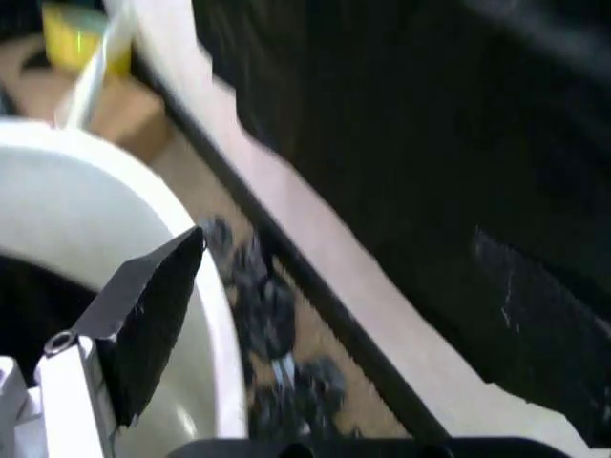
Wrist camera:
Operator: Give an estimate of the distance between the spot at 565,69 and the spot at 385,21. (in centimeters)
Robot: 6.7 centimetres
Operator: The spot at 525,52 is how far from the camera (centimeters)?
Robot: 10.0 centimetres
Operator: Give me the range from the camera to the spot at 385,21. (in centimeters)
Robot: 13.3 centimetres
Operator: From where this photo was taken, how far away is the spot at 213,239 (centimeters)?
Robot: 44.6 centimetres
